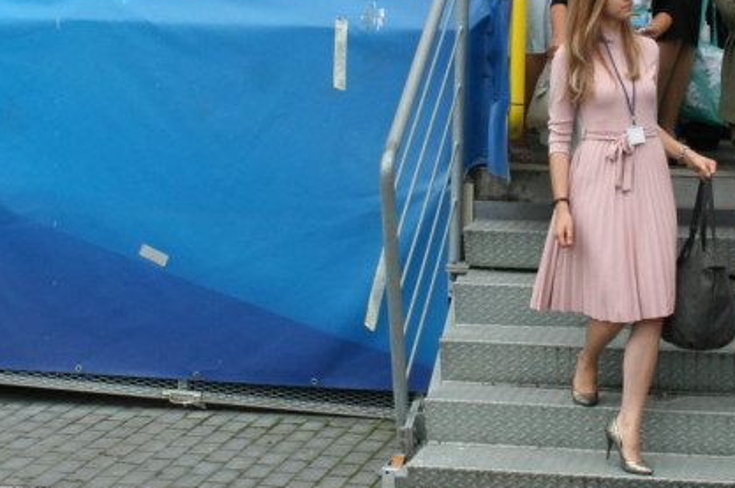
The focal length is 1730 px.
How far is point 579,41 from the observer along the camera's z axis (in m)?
6.52

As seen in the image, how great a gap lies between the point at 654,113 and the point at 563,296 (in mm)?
791

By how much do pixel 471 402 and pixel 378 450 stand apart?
2.30ft

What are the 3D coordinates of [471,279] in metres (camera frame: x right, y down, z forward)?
(0.45, 0.15, 7.52)

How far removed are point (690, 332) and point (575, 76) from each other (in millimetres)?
1065

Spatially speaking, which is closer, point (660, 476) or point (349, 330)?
point (660, 476)

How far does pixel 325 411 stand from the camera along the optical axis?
8.11 m

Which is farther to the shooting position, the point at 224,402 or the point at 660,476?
the point at 224,402

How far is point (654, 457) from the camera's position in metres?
6.79

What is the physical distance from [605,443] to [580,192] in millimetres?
1044

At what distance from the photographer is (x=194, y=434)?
26.0ft

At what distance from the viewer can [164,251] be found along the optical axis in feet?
27.1

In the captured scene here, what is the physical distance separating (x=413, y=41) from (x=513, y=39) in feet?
2.08

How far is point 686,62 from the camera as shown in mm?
7487

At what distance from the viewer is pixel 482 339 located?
729 centimetres

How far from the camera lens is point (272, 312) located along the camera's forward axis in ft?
26.6

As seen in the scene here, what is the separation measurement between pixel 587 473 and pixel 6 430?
2.86 meters

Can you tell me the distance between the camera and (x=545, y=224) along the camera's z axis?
7.61 m

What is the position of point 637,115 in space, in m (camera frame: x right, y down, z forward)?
(1.03, -0.49, 6.58)

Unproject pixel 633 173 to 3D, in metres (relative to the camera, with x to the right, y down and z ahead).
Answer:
(1.01, -0.27, 6.53)

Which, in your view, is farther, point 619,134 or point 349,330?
point 349,330
